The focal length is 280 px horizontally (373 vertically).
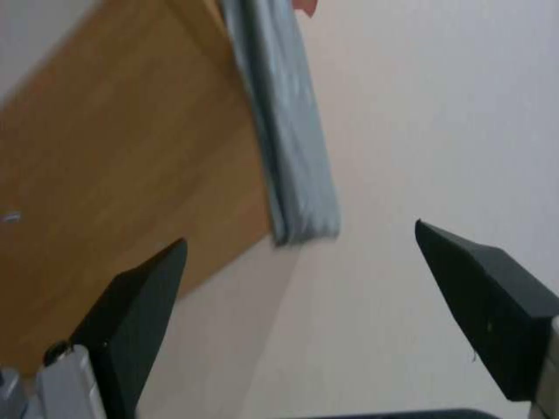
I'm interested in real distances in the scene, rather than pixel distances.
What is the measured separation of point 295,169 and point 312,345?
300 mm

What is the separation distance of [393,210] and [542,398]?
1.074 ft

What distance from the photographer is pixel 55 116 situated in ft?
0.477

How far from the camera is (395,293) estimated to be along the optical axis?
370mm

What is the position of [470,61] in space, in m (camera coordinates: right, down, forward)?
(0.257, -0.153, 0.379)

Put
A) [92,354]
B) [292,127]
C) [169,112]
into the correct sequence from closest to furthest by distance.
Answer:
[92,354] < [292,127] < [169,112]

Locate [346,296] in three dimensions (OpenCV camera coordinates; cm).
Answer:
(9.0, 8.7, 38.8)

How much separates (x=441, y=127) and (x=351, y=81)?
13.5 centimetres

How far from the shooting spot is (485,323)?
0.278ft

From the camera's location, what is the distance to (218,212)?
11.66 inches

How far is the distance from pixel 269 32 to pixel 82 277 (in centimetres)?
24.7

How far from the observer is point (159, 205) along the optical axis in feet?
0.791

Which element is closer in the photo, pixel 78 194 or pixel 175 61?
pixel 175 61

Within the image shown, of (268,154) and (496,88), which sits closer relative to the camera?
(268,154)

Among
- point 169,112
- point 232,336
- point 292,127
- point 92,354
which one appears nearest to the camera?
point 92,354

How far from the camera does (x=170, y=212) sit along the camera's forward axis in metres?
0.256

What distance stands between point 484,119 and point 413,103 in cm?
8.7

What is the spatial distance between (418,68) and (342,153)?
0.453 feet

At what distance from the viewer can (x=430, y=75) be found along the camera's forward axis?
0.393 m

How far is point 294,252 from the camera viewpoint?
16.51 inches

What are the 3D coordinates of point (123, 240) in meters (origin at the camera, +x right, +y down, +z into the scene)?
(-0.140, 0.019, 0.253)

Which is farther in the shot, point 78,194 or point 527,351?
point 78,194

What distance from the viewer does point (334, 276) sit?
39.7cm
